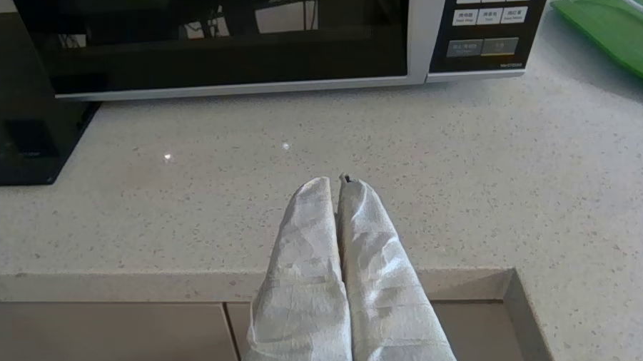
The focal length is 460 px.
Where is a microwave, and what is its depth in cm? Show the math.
Position in the image: (151, 29)
Edge pixels: (27, 30), (536, 30)
Size in the image = 536 - 27 = 509 px
Physical size ≈ 48.0 cm
Distance = focal length × physical size / size in the image = 460 × 48.0 / 509 = 43.4 cm
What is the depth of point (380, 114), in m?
0.434
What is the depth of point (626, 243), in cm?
32.0
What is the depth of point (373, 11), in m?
0.418
